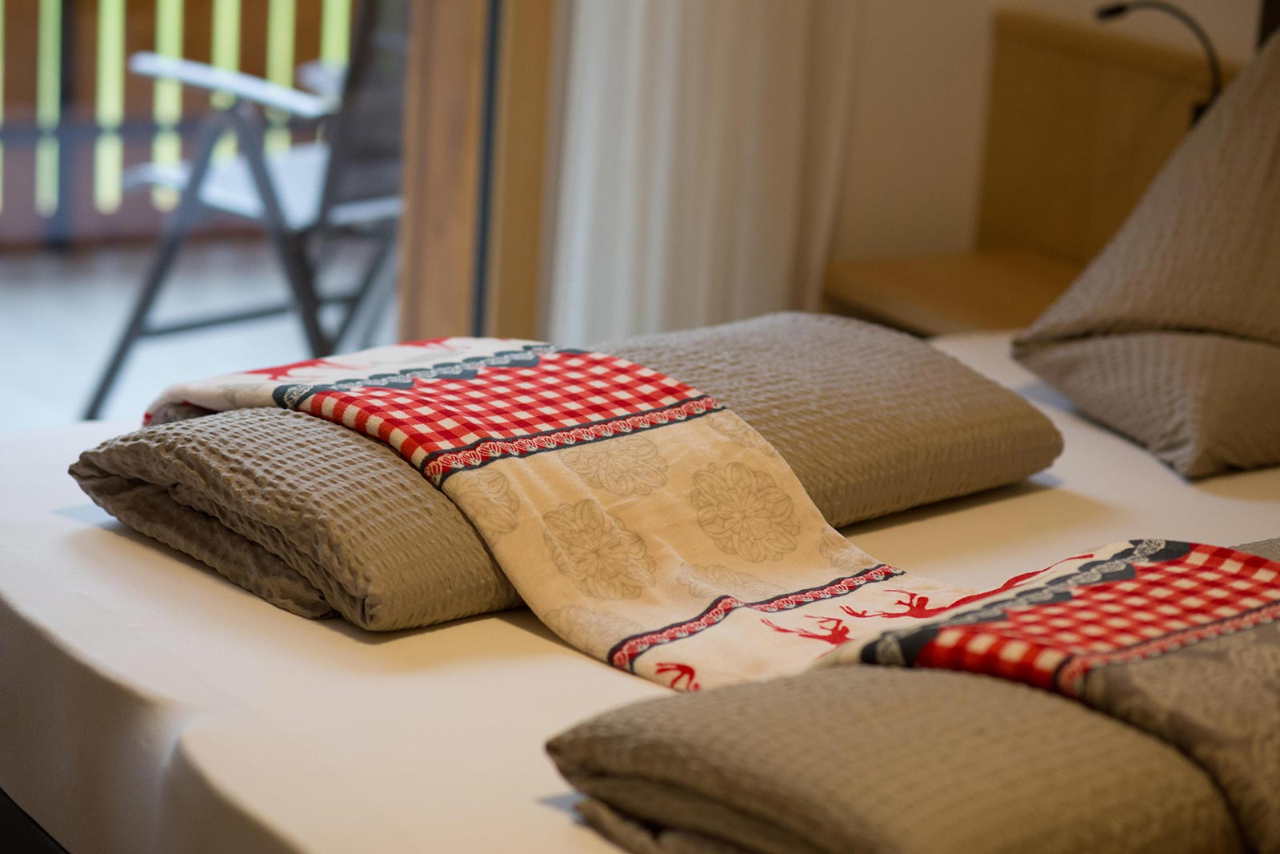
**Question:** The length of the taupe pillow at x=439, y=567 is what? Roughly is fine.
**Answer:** 80 centimetres.

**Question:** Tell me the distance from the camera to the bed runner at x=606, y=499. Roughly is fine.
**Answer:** Somewhere near 195 centimetres.

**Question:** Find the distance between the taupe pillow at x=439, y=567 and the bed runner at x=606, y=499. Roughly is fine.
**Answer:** Straight line: 18 centimetres.

